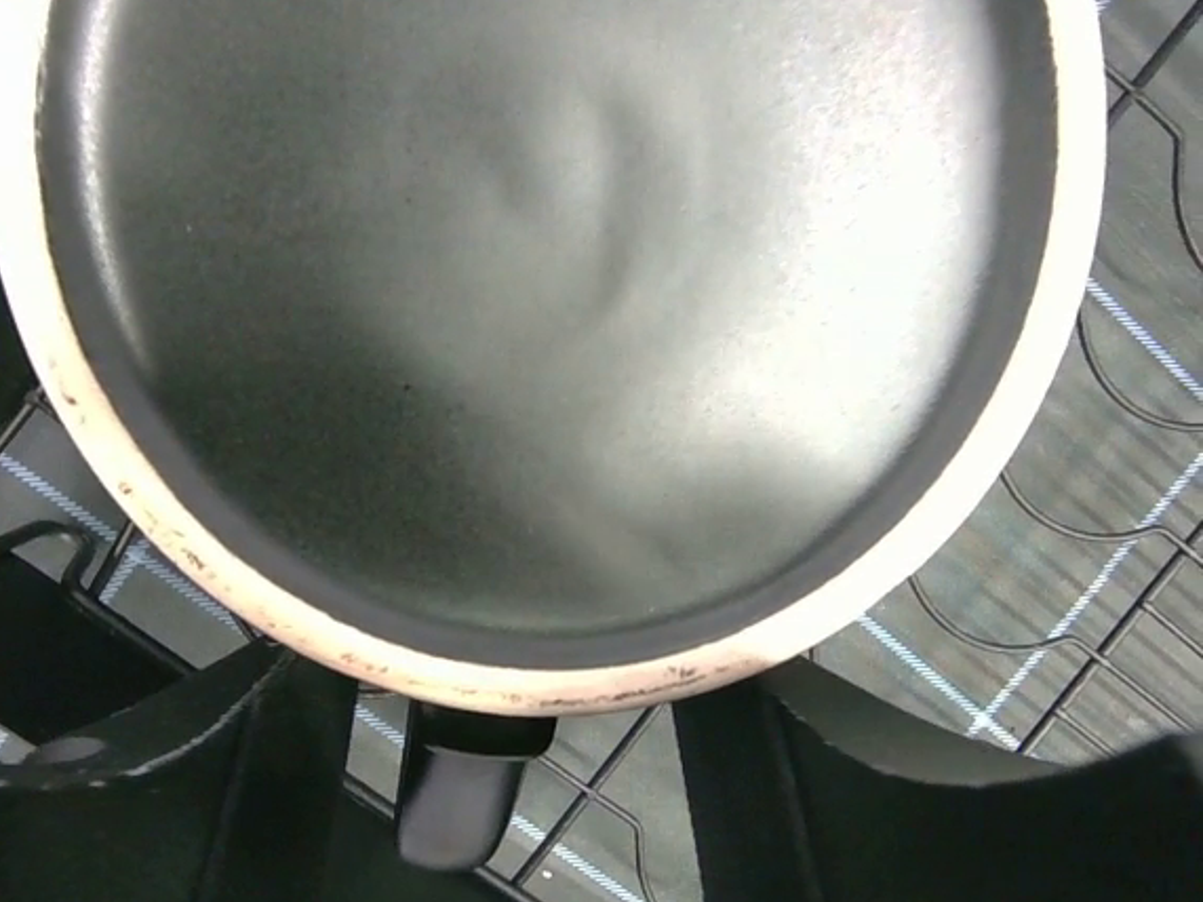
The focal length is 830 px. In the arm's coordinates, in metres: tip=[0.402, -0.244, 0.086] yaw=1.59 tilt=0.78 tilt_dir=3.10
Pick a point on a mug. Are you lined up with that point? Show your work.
Mug: at (529, 302)
Spot straight below the gripper: (512, 596)
Error right in the picture ≈ -0.001 m
Error up in the picture ≈ 0.044 m
Picture right, in the arm's axes = (cos(yaw), sin(yaw)) = (cos(1.59), sin(1.59)) = (-0.019, 1.000)
Picture up, in the arm's axes = (-sin(yaw), cos(yaw)) = (-1.000, -0.019)
Move = error right × picture right + error up × picture up = -0.001 × (-0.019, 1.000) + 0.044 × (-1.000, -0.019) = (-0.044, -0.002) m
Target = tip + move = (0.402, -0.244) + (-0.044, -0.002) = (0.358, -0.246) m
Distance to move = √((-0.044)² + (-0.002)²) = 0.044 m
Lined up (within 0.02 m)? 0.044 ≥ 0.02, so no
